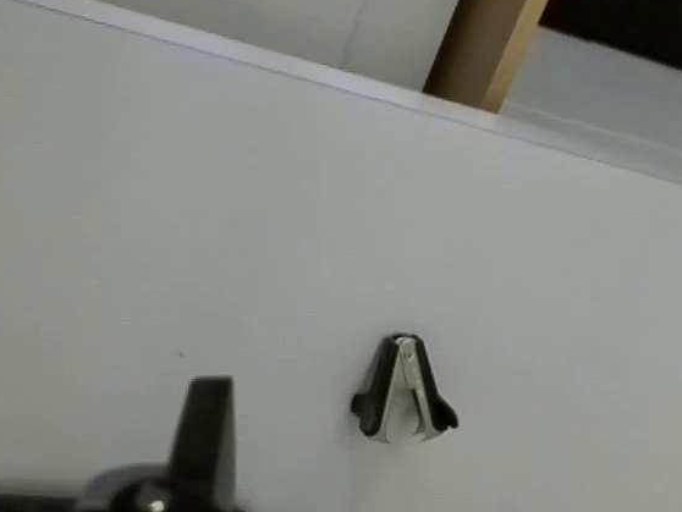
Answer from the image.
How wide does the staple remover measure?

~4.8 centimeters

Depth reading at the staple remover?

~45.6 centimeters

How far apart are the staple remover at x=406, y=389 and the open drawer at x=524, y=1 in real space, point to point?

~19.6 centimeters

